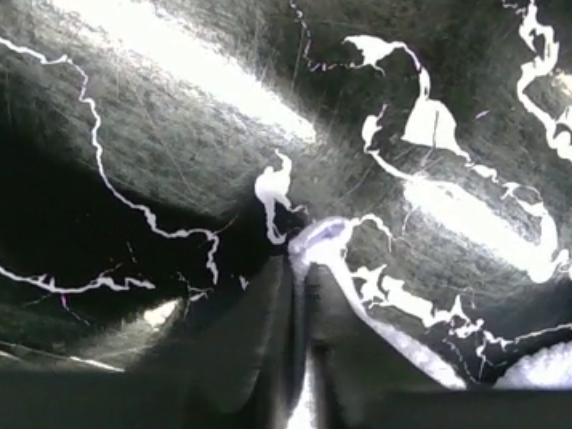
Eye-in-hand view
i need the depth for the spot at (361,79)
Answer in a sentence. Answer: The distance between the lens and the spot at (361,79) is 0.152 m.
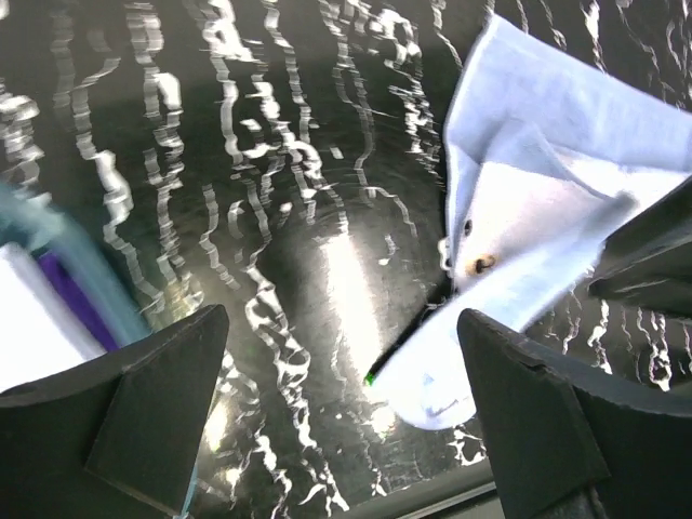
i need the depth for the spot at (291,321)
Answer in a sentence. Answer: The distance between the lens and the spot at (291,321) is 0.337 m.
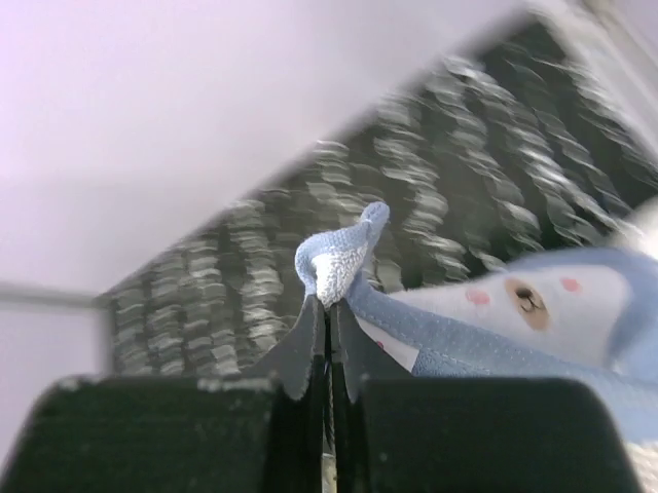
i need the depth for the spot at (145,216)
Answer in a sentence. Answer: The distance between the lens and the spot at (145,216) is 0.791 m.
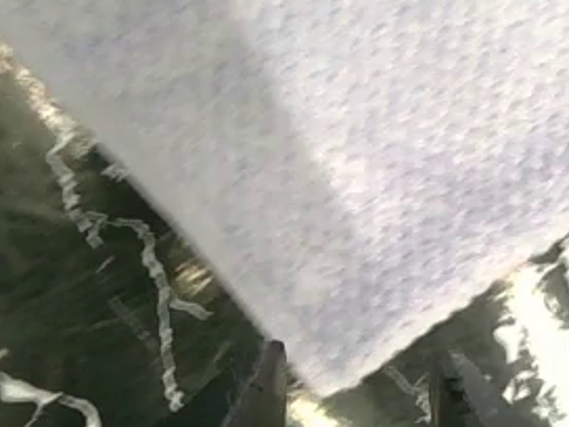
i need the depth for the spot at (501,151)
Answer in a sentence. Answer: The distance between the lens and the spot at (501,151) is 0.173 m.
